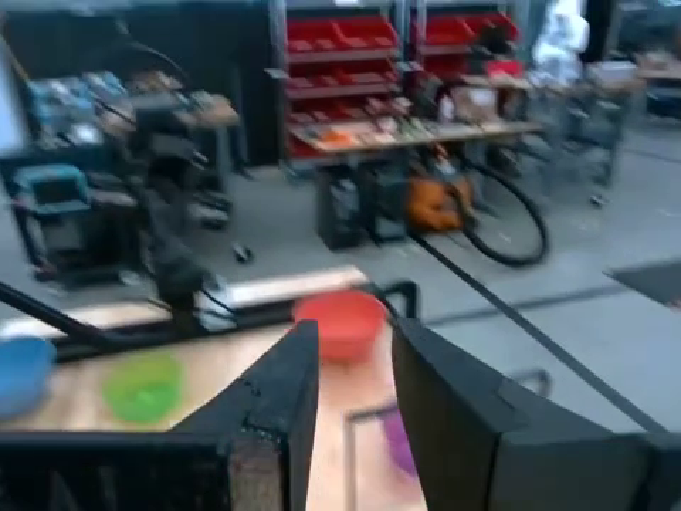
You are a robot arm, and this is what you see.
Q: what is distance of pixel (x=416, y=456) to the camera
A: approximately 89 mm
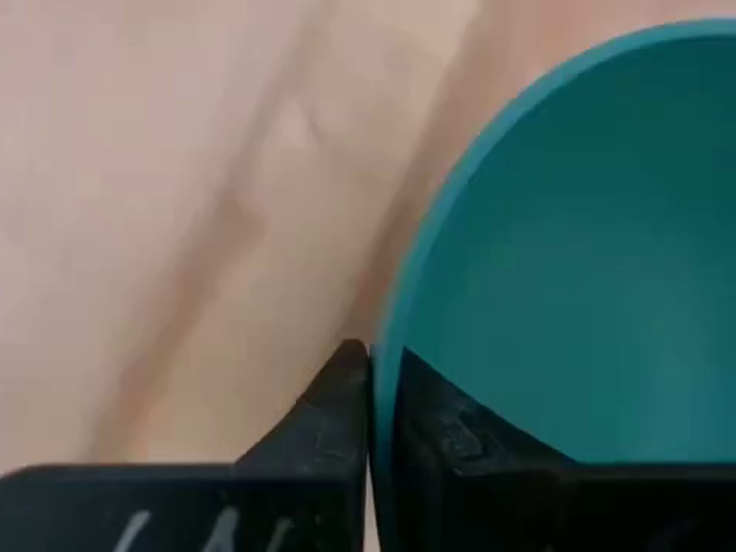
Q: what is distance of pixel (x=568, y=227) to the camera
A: approximately 129 mm
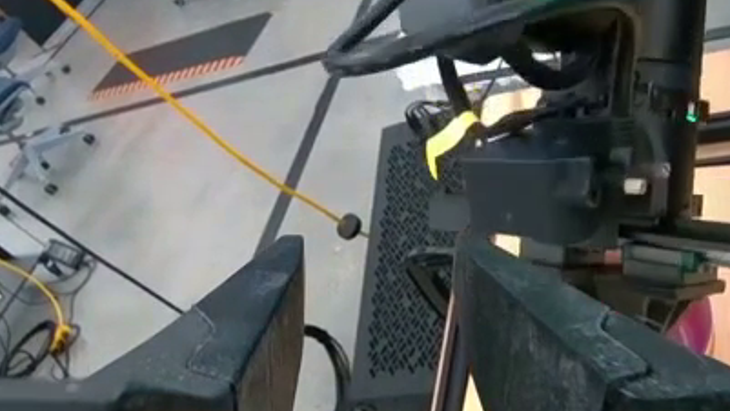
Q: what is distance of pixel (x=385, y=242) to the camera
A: approximately 1045 mm
